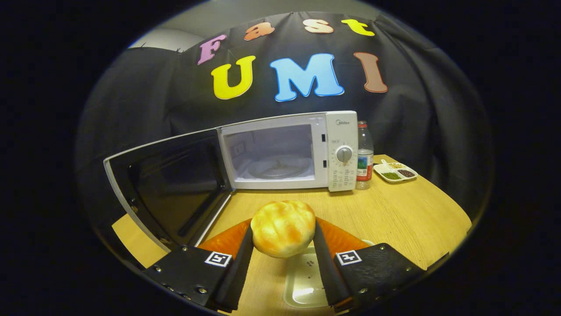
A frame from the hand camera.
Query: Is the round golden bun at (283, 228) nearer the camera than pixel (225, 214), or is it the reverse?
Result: round golden bun at (283, 228)
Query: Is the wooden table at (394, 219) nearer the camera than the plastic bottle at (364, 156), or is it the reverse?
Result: wooden table
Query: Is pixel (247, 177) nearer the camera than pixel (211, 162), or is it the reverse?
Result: pixel (211, 162)
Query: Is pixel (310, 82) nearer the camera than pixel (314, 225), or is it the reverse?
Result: pixel (314, 225)
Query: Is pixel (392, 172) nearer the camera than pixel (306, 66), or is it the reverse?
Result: pixel (392, 172)
